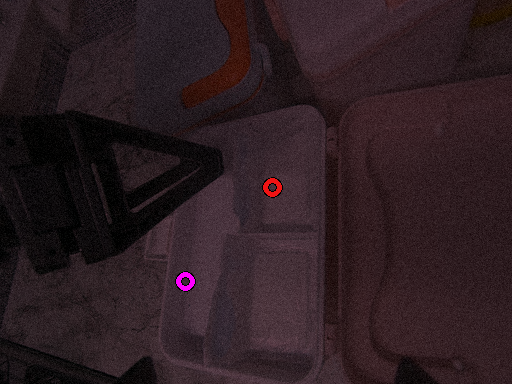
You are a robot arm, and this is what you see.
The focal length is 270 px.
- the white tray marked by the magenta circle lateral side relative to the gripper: Left.
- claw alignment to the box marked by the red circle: 5 millimetres left / 3 millimetres up.
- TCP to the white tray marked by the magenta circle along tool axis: 160 millimetres.
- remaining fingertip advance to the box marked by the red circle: 183 millimetres.
